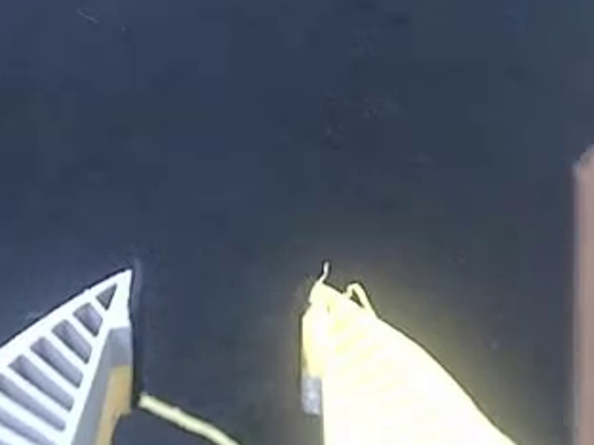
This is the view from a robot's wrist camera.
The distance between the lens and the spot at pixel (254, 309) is 202 millimeters.
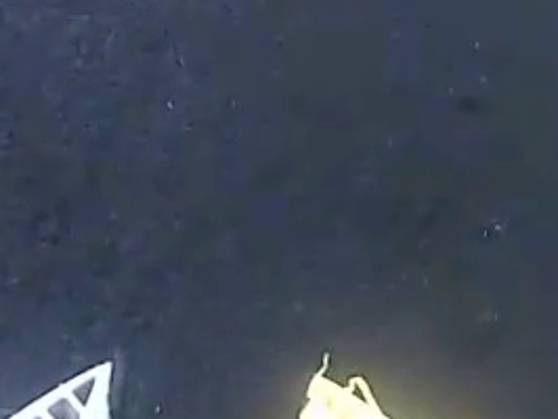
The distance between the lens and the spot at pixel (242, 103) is 253 millimeters.
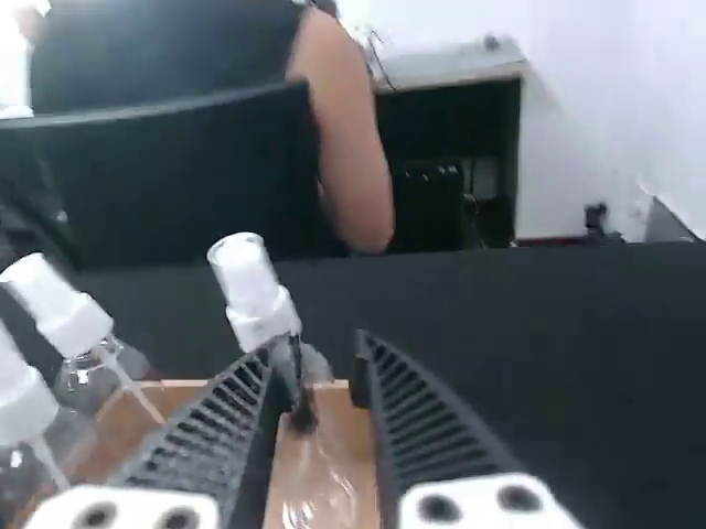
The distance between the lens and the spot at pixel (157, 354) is 361 millimeters.
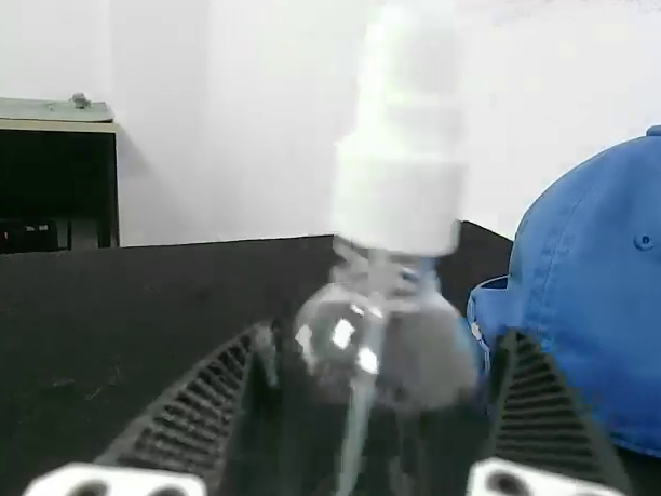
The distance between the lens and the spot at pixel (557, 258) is 212 millimeters.
